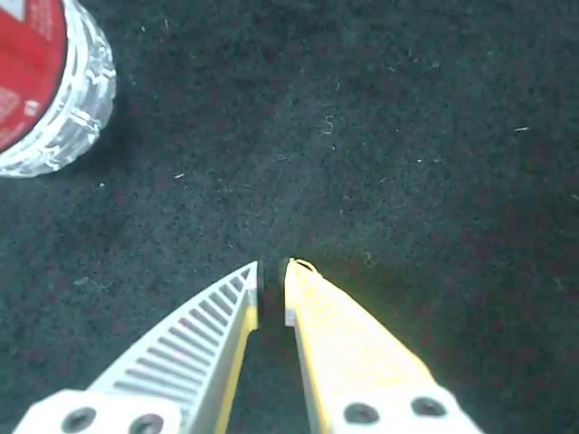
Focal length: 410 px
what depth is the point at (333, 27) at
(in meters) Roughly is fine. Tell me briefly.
Along the camera's viewing axis, the point at (333, 27) is 0.14 m out.
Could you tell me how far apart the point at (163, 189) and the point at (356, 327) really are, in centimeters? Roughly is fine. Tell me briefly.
The point at (356, 327) lies at a distance from the point at (163, 189) of about 8 cm.
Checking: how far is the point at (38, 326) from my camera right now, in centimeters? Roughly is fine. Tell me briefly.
Relative to the camera, the point at (38, 326) sits at a depth of 14 cm.
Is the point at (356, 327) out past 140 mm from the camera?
no
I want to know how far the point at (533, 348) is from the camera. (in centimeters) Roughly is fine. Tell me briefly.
The z-distance from the camera to the point at (533, 348) is 13 cm.
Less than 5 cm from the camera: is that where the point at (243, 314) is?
no
